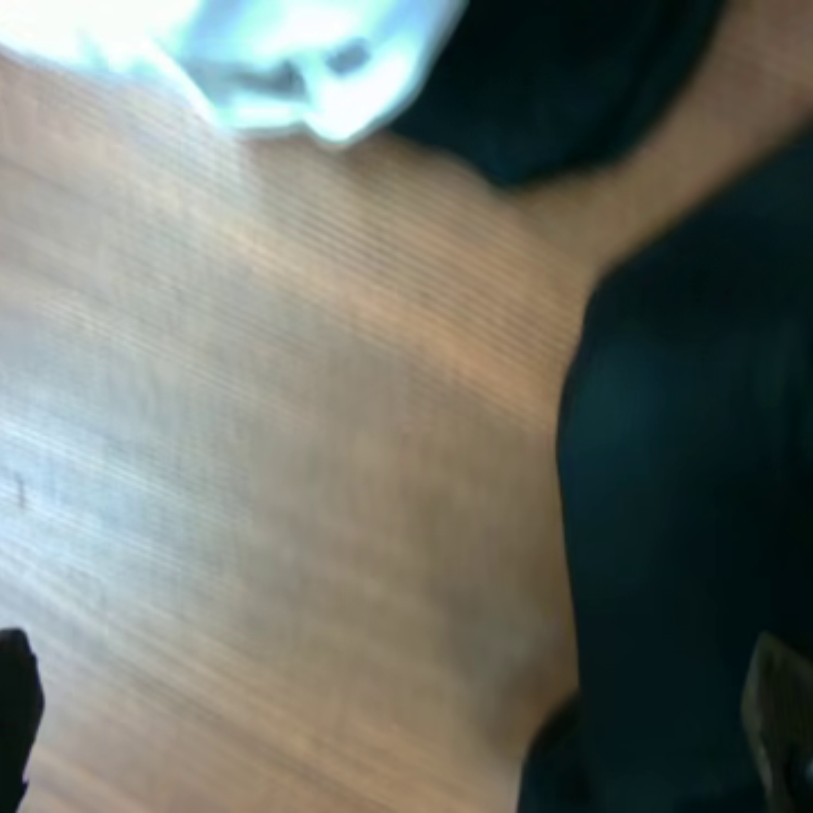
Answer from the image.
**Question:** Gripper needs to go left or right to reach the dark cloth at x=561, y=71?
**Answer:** Right

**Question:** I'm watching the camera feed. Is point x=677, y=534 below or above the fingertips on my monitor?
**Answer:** Above

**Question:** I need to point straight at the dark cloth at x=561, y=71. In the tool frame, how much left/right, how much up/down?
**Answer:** 3.8 centimeters to the right / 6.8 centimeters up

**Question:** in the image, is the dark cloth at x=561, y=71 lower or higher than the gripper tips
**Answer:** Higher

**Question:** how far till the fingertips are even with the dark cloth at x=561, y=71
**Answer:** 11.4 centimeters

